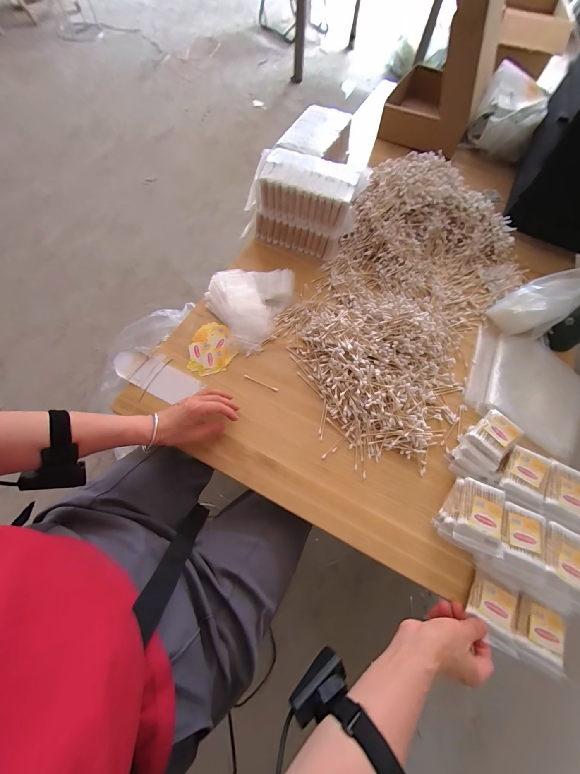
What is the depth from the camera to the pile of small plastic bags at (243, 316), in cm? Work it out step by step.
Edge pixels: (204, 296), (292, 296)
Actual size parallel to the image plane ≈ 17.6 cm
Size in the image = 292 - 204 = 88 px
Focal length ≈ 290 px
Depth = focal length × actual size / size in the image = 290 × 17.6 / 88 = 58.0 cm
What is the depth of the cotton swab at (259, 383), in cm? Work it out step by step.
Edge pixels: (243, 375), (278, 391)
Actual size parallel to the image plane ≈ 6.8 cm
Size in the image = √((278 - 243)² + (391 - 375)²) = 38 px
Depth = focal length × actual size / size in the image = 290 × 6.8 / 38 = 51.9 cm
